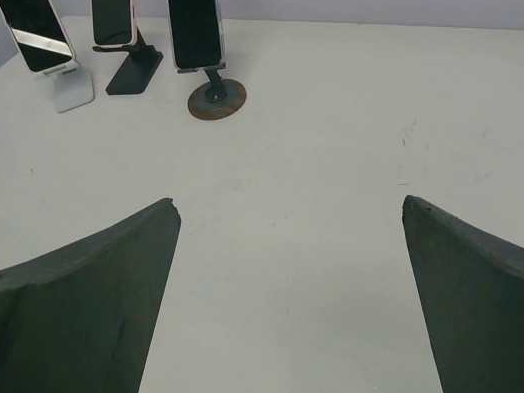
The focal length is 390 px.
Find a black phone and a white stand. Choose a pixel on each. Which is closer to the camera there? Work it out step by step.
Black phone: pixel (29, 14), depth ≈ 60.8 cm
White stand: pixel (74, 92), depth ≈ 67.4 cm
Comparison: 60.8 < 67.4
Answer: black phone
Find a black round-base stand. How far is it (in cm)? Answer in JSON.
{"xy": [218, 99], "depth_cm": 59.6}
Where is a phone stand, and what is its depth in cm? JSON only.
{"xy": [131, 79], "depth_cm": 67.2}
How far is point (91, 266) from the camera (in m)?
0.09
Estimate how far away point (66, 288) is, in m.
0.08
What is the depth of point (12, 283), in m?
0.07
